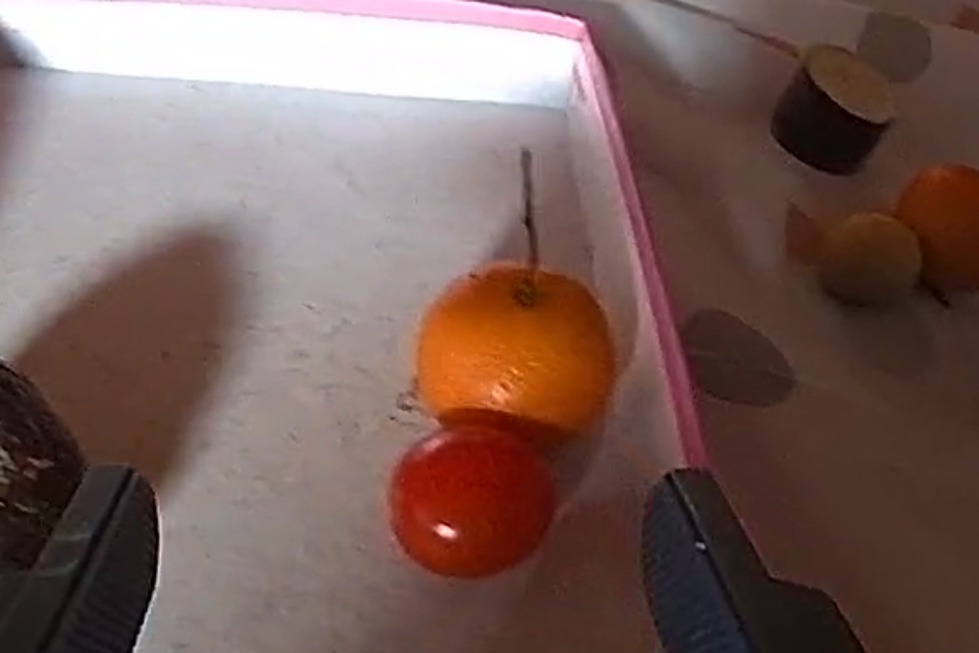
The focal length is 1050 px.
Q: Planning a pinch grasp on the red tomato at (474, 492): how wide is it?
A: 3.1 cm.
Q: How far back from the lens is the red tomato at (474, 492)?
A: 18.1 cm.
